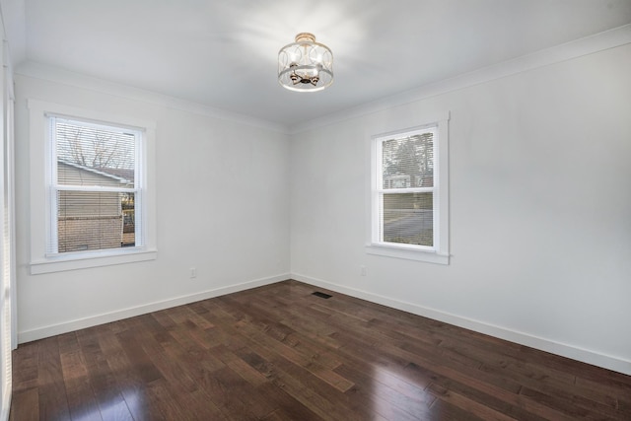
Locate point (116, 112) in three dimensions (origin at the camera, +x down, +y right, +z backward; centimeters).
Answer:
(-110, -224, -336)

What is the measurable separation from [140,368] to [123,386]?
247 millimetres

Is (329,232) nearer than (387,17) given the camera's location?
No

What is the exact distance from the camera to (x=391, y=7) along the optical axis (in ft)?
6.73

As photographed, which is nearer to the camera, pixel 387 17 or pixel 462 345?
pixel 387 17

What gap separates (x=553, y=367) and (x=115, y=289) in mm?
4338

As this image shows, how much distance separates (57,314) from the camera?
9.91 feet

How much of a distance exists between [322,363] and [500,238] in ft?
6.85

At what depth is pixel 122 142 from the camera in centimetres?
350

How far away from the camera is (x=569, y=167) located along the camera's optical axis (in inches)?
101

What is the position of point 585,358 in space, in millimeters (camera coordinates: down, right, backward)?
(1240, 2262, -2496)

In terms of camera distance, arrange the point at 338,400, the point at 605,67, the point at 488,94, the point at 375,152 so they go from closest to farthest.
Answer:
the point at 338,400 < the point at 605,67 < the point at 488,94 < the point at 375,152

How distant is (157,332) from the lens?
3.07m

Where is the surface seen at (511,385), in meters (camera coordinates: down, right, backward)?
(1.29, 1.44, -2.19)

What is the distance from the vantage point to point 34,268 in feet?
9.47

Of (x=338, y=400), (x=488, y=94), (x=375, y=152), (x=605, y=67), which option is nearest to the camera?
(x=338, y=400)

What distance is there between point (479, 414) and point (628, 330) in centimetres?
153

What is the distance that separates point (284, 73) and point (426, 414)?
2.61m

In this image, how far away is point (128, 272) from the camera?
11.4ft

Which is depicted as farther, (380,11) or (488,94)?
(488,94)

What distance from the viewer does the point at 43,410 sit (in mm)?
1934

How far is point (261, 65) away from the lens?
2.88 m

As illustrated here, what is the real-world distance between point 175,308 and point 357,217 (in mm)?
2659
